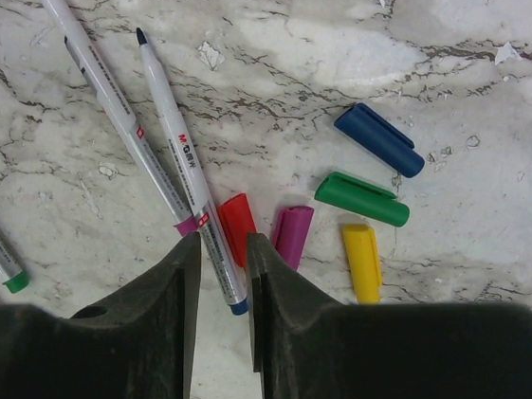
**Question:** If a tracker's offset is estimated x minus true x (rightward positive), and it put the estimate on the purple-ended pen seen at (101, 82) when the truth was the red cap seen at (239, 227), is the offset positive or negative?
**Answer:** Negative.

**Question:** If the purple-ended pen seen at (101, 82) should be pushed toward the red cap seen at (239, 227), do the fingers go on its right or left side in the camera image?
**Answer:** Left.

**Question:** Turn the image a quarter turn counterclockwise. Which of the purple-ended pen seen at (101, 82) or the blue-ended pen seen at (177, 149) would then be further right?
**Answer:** The blue-ended pen.

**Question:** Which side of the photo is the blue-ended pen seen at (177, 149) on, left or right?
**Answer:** Left.

